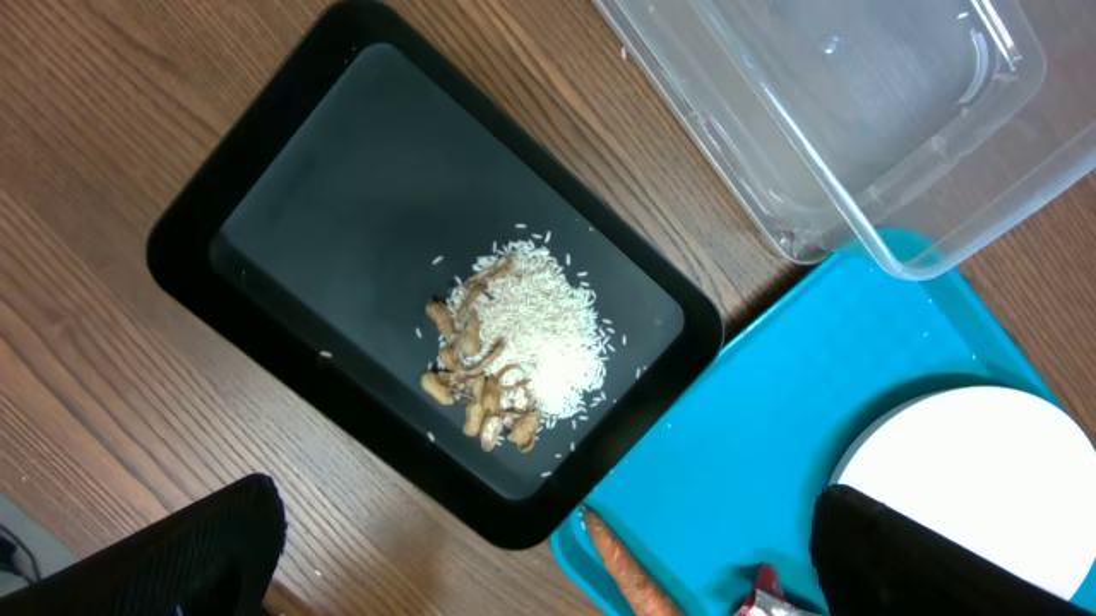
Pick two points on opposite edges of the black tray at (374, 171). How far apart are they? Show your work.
Actual size ≈ 27.1 cm
Edge pixels: (241, 118), (624, 453)
Size in the image = √((624 − 241)² + (453 − 118)²) = 509 px
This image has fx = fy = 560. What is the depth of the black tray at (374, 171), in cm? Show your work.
Depth = focal length × actual size ÷ size in the image = 560 × 27.1 ÷ 509 = 29.8 cm
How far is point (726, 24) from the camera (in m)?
0.317
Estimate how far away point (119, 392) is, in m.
0.336
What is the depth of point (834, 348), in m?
0.353
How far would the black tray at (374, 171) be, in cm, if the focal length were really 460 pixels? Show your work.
Depth = focal length × actual size ÷ size in the image = 460 × 27.1 ÷ 509 = 24.5 cm
